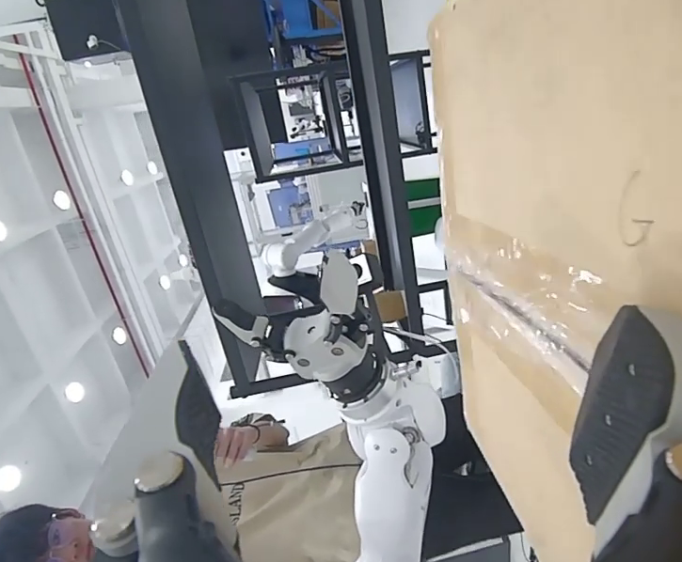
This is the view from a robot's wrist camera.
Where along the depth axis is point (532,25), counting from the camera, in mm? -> 118
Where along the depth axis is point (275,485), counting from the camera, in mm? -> 950
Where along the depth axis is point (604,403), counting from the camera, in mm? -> 84
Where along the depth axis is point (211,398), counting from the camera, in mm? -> 114
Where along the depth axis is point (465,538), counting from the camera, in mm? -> 882
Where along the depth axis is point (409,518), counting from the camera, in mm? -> 496
